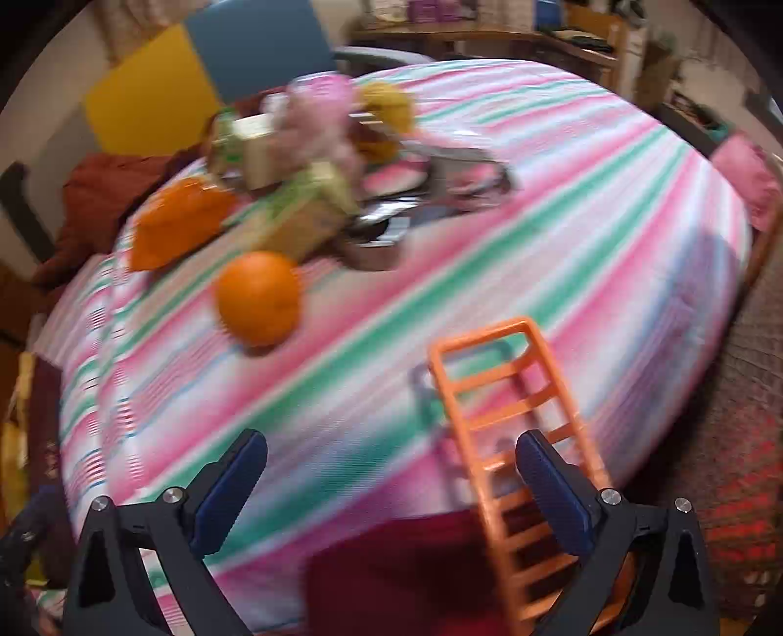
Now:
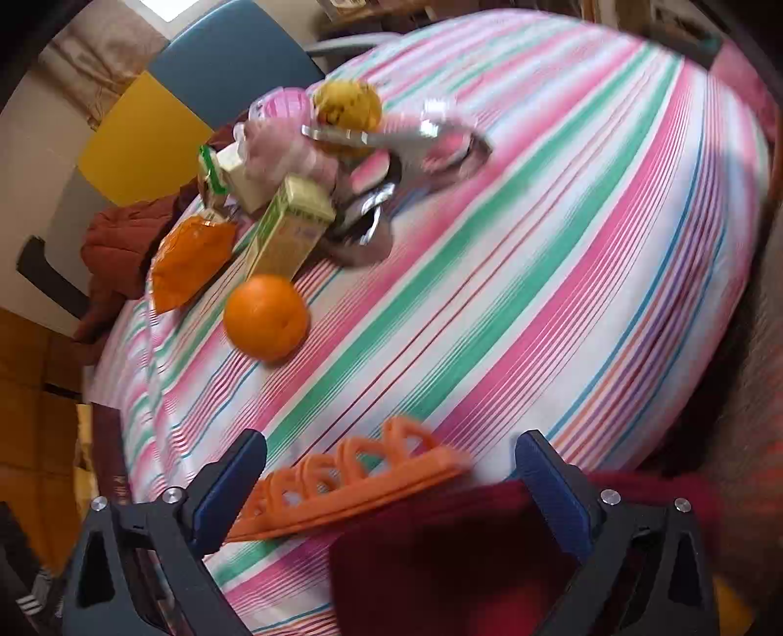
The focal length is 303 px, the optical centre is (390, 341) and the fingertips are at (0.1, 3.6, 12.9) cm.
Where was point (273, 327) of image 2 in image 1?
[269, 310]
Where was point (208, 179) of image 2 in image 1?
[223, 142]
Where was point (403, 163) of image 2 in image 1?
[431, 178]
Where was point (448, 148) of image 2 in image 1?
[474, 176]
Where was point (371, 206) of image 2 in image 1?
[387, 212]
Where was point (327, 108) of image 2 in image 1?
[370, 105]
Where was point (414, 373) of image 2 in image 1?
[410, 386]
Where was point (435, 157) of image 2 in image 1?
[460, 181]
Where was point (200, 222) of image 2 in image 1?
[199, 186]
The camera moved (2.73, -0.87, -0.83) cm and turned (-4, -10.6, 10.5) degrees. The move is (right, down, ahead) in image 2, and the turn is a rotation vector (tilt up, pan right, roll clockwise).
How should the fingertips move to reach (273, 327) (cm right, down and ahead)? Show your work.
Same point in image 1: (269, 310)
Lens distortion: small
Without the rotation = (269, 310) rotated by (4, 10.6, -10.5) degrees = (324, 307)
Shift in x = 324 - 273 = 51 px
Pixels from centre = 324 - 390 = -66 px
Depth = (focal length * move right - pixels from centre * move ahead) / shift = (303 * 2.73 - (-66) * (-0.83)) / 51 = (827.19 - 54.78) / 51 = 772.41 / 51 = 15.1 cm
Right of the camera ~ -6.1 cm
Down from the camera ~ -0.7 cm
From the fingertips = (right, down, depth) - fingertips = (-6.1, -0.7, 15.1) - (0.1, 3.6, 12.9) = (-6.2, -4.3, 2.2) cm
Would closing now pinch that exact spot? no
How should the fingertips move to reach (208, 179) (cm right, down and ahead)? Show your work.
Same point in image 1: (223, 142)
Lens distortion: too large to triangulate
Estimated depth ~ 20.5 cm
Right of the camera ~ -16.2 cm
Down from the camera ~ -14.6 cm
From the fingertips = (right, down, depth) - fingertips = (-16.2, -14.6, 20.5) - (0.1, 3.6, 12.9) = (-16.3, -18.2, 7.6) cm
Would closing now pinch that exact spot? no
